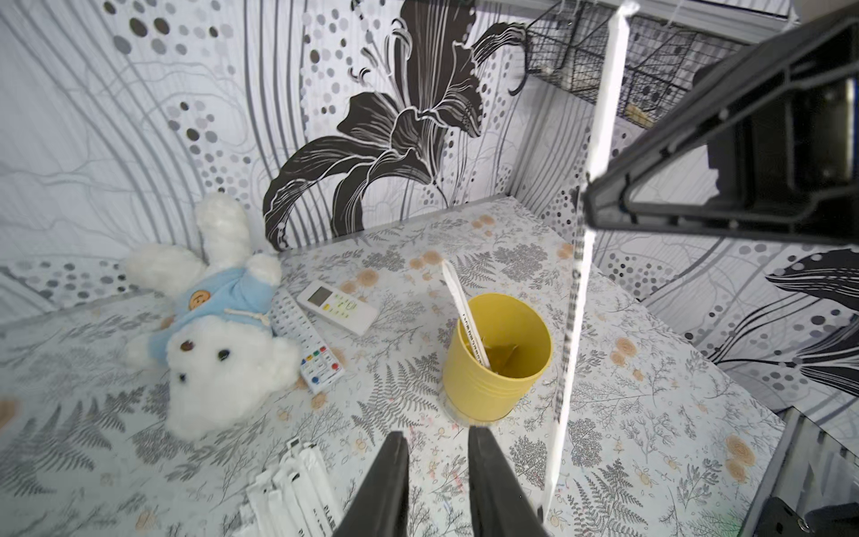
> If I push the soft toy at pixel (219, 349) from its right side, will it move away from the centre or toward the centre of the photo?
Away from the centre
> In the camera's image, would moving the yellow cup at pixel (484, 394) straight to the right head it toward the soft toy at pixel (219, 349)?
No
